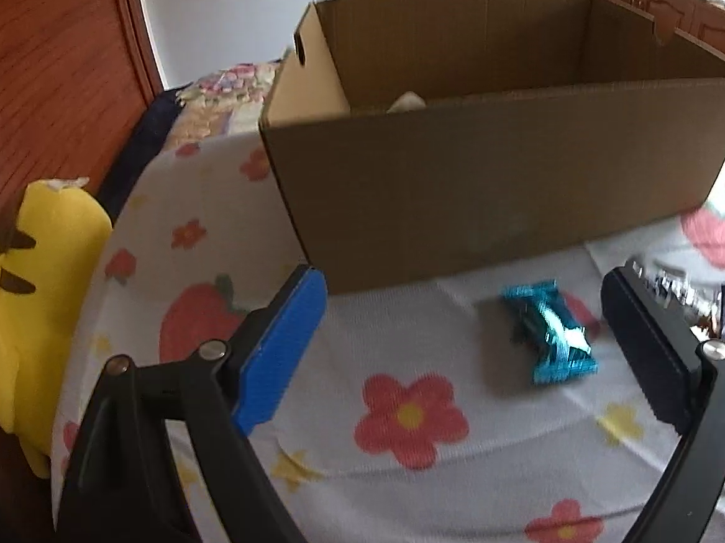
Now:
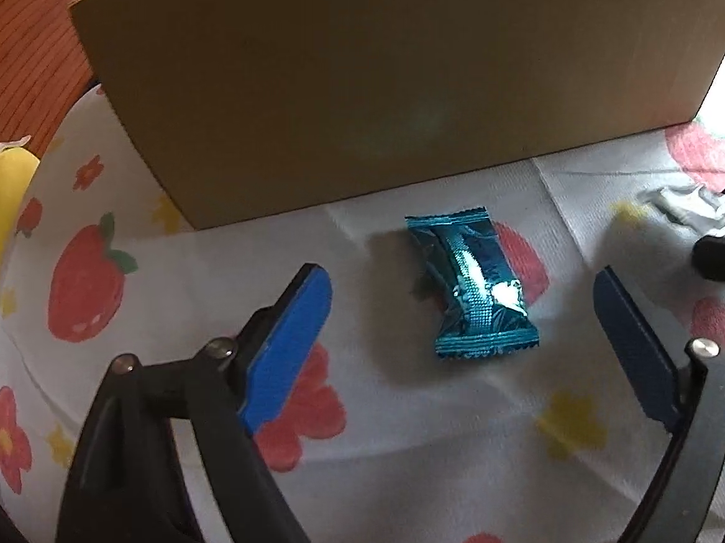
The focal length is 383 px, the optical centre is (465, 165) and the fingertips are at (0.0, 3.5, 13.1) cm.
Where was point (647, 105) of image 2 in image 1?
[668, 199]
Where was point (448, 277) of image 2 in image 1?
[539, 329]
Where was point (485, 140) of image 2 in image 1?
[555, 233]
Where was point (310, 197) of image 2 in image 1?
[419, 274]
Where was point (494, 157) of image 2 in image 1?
[557, 244]
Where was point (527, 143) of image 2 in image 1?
[581, 234]
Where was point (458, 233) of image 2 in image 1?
[541, 299]
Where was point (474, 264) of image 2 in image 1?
[555, 319]
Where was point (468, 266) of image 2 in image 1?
[551, 320]
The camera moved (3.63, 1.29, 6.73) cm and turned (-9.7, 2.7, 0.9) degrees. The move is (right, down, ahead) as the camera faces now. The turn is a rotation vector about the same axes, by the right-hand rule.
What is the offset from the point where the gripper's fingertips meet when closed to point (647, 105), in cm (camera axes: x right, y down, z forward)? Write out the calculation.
Same point in image 1: (668, 199)
Lens distortion: too large to triangulate
Depth by eye ≈ 19.2 cm
Right of the camera ≈ 10.0 cm
Down from the camera ≈ -3.3 cm
Offset = (right, down, depth) − fingertips = (10.0, -3.3, 19.2) − (0.0, 3.5, 13.1) = (10.0, -6.8, 6.1) cm
Would the fingertips close on that exact spot? no
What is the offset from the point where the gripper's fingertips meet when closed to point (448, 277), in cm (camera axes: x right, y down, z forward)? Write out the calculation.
Same point in image 1: (539, 329)
Lens distortion: too large to triangulate
Depth by eye ≈ 12.8 cm
Right of the camera ≈ -0.6 cm
Down from the camera ≈ 3.9 cm
Offset = (right, down, depth) − fingertips = (-0.6, 3.9, 12.8) − (0.0, 3.5, 13.1) = (-0.6, 0.4, -0.3) cm
Would the fingertips close on that exact spot? yes
